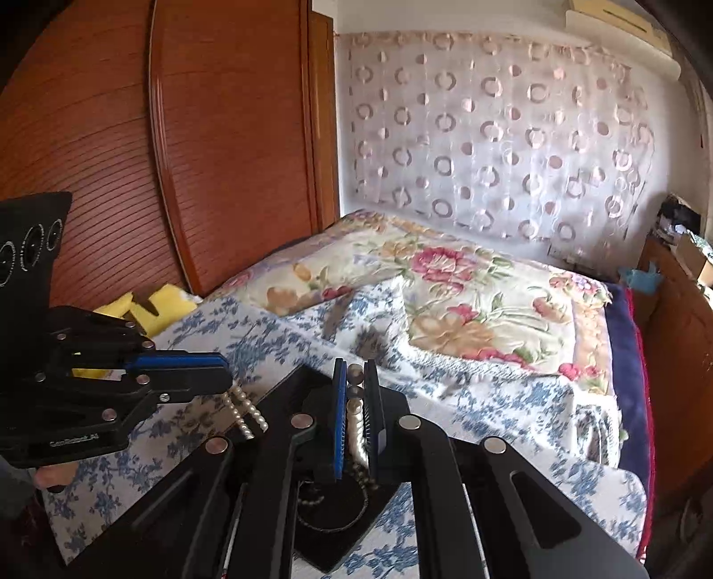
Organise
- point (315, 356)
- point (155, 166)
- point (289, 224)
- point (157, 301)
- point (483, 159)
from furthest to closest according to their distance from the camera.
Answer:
point (483, 159)
point (289, 224)
point (155, 166)
point (157, 301)
point (315, 356)

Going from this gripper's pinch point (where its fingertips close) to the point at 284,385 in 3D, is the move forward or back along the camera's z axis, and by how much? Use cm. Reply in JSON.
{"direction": "forward", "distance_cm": 9.3}

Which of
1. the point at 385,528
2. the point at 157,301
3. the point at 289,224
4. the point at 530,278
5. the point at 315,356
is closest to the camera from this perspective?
the point at 385,528

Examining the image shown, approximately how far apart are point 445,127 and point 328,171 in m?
0.97

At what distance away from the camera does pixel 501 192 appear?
1570 millimetres

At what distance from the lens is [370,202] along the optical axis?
2176 mm

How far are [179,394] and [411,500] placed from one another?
0.19 m

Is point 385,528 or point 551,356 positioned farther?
point 551,356

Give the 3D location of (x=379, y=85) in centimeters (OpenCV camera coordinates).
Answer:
(18.2, -159.3, 156.3)

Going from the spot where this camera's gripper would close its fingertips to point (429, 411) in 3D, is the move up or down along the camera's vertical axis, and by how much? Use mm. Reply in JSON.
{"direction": "down", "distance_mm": 72}

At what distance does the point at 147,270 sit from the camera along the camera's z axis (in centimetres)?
71.7

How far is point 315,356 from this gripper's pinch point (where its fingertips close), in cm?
19.6

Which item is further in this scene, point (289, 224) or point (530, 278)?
point (289, 224)

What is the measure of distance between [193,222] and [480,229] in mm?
1793

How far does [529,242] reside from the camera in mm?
1629

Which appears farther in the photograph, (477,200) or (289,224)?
(477,200)

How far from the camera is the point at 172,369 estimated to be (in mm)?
110

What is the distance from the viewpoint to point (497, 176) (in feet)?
5.02

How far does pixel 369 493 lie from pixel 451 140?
1.98 metres

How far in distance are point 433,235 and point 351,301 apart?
0.71 m

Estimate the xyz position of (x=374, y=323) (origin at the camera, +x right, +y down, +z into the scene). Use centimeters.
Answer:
(5.3, 6.2, 74.3)

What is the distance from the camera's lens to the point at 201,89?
0.59 m

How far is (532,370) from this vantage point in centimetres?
58.8

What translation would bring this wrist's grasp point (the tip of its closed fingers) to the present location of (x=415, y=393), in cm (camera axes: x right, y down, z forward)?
(6.2, 6.0, 13.8)

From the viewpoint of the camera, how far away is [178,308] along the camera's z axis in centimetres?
57.1

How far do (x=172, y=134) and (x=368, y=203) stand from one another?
1757 mm

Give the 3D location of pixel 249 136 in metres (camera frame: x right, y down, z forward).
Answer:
(-0.404, -0.624, 0.855)
